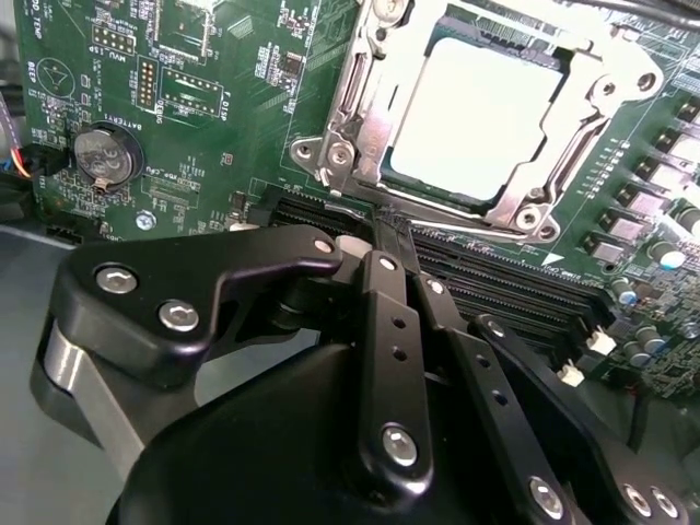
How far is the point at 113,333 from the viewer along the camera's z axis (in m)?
0.069

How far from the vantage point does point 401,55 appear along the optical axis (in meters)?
0.125

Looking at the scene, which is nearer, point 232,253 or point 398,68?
point 232,253

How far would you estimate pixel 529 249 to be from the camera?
16.6cm

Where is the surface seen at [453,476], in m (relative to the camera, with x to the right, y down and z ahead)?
(0.018, 0.037, 0.073)

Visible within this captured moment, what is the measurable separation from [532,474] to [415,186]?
0.101 m

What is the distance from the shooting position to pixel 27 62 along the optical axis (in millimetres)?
140

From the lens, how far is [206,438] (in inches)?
2.40

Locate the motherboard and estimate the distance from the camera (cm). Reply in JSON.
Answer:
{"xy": [220, 143], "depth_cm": 15.0}

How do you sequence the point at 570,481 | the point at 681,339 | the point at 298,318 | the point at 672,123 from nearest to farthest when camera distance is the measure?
the point at 570,481
the point at 298,318
the point at 672,123
the point at 681,339

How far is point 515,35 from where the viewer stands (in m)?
0.123

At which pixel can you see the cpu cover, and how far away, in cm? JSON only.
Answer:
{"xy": [360, 101], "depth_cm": 13.4}

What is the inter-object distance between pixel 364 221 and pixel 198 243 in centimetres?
7.3

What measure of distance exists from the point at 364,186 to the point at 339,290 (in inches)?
2.05

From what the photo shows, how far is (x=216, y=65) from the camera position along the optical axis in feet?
0.448

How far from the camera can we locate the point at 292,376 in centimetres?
7.8

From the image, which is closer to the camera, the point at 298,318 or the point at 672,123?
the point at 298,318

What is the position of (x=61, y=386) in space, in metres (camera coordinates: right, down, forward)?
(-0.051, 0.023, 0.076)

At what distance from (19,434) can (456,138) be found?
149mm
